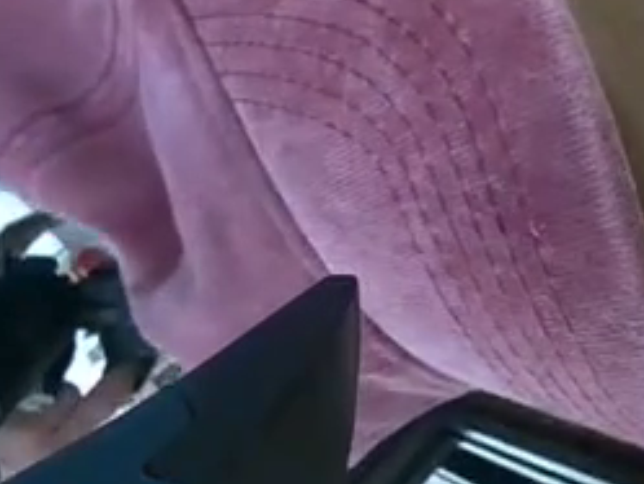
Let me know the depth of point 177,304. 17.4 centimeters
How far away does point 53,29 sit from the point where this was shot? 16.8 centimeters
Any idea how far point 218,174 is from point 259,141? 1.3 centimeters
How far does point 259,141 lie from the point of view of this shot? 14.3 centimeters
